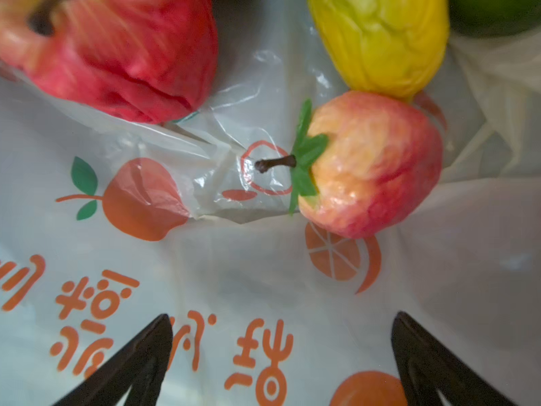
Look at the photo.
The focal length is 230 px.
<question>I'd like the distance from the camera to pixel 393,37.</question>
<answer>The depth is 8 centimetres.</answer>
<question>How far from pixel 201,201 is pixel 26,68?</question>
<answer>About 8 centimetres.</answer>
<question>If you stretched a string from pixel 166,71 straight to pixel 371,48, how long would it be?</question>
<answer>approx 7 centimetres</answer>
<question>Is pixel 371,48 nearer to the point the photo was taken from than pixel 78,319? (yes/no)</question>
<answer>Yes</answer>
